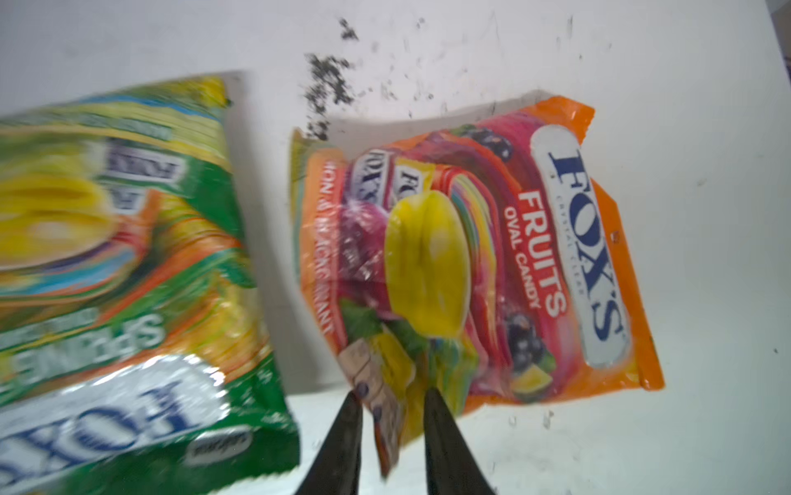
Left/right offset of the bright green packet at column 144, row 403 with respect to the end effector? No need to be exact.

Roughly 88 mm to the left.

